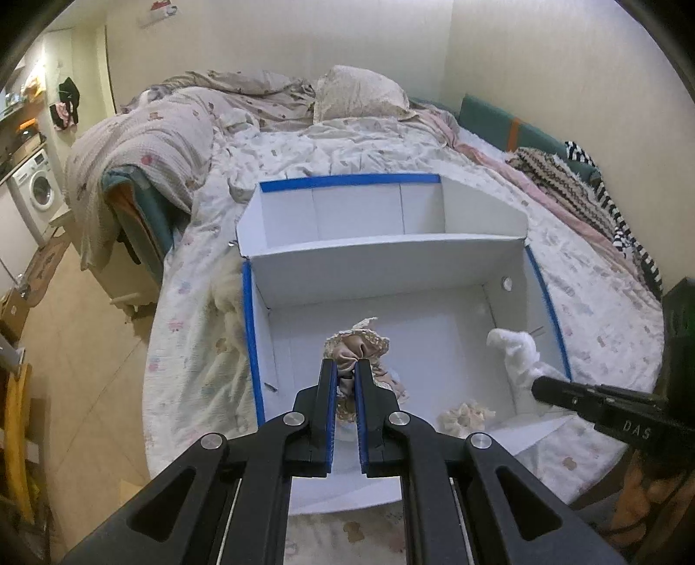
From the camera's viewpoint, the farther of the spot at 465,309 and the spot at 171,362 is the spot at 465,309.
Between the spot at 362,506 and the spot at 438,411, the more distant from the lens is the spot at 438,411.
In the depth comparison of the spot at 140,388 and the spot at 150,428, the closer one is the spot at 150,428.
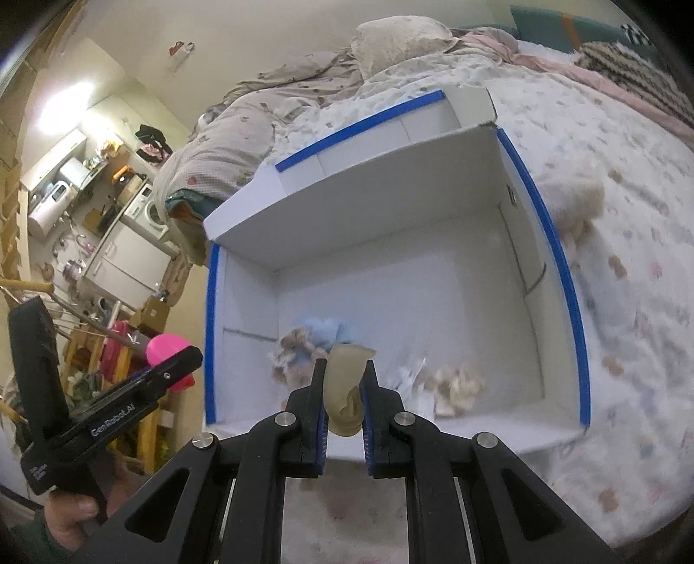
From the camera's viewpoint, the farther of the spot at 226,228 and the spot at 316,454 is the spot at 226,228.
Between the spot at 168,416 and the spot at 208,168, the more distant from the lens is the spot at 168,416.
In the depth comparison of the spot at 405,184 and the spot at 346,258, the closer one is the spot at 405,184.
